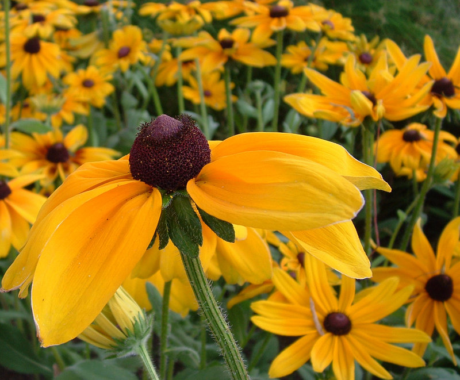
(1) Depth estimate for the yellow flower at pixel (336, 324), please. I need it in millimeters. Just the number.
Solution: 305
(2) Depth estimate for the green stem at pixel (424, 188), please. I need it in millimeters. Just the number.
Solution: 356
(3) Depth estimate for the green sepal at pixel (180, 236), please. I need it in millimeters. Just the number.
Solution: 204
(4) Depth estimate for the drooping petal at pixel (273, 192), please. I need it in millimeters. Just the number.
Solution: 188
(5) Depth estimate for the spot at (338, 155), please. I need it in millimeters. Just the number.
Solution: 209
(6) Depth estimate for the spot at (152, 304), please. I need it in millimeters. Just the number.
Solution: 312
(7) What's the depth of the spot at (369, 307) in this frame? I need it in millimeters. Just the number.
Solution: 307
(8) The spot at (298, 215) — depth? I need it in millimeters. Just the number.
Solution: 181
